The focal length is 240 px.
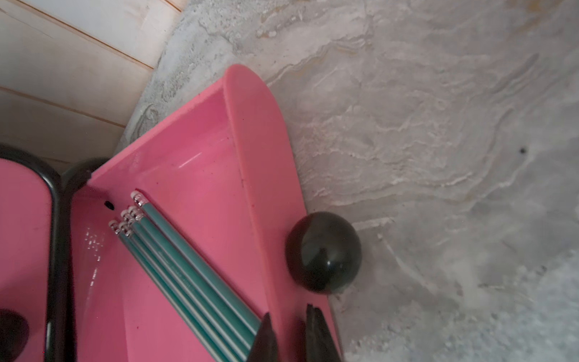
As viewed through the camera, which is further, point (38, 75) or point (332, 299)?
point (38, 75)

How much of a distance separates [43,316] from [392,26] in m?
0.256

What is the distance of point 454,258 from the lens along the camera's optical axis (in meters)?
0.097

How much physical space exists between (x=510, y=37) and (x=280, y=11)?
0.121 metres

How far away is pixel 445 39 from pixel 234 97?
0.312 feet

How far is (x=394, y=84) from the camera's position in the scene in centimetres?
11.4

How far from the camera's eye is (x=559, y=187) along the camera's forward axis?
82 mm

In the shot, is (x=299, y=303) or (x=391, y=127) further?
(x=391, y=127)

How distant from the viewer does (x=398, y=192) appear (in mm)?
110

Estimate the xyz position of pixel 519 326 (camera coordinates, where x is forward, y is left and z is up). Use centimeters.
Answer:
(8.5, -8.4, -4.9)

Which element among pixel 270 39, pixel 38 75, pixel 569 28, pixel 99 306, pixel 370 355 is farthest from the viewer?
pixel 38 75

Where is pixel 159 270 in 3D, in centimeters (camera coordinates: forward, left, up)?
(16.7, 9.0, -5.8)

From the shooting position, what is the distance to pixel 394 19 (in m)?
0.116

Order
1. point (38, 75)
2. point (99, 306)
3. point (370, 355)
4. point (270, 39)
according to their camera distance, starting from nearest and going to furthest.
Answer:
point (370, 355), point (270, 39), point (99, 306), point (38, 75)

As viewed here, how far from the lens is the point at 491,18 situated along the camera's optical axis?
9.6 centimetres

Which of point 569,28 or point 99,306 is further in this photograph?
point 99,306

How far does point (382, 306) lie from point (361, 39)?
0.123 meters

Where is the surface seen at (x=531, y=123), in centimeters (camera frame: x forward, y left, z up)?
(8.7, -8.9, 2.0)

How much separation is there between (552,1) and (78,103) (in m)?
0.352

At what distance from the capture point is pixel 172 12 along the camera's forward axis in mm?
243

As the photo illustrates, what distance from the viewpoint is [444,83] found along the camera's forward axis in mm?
103

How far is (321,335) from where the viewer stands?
0.246 feet

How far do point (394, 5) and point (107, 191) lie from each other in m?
0.229
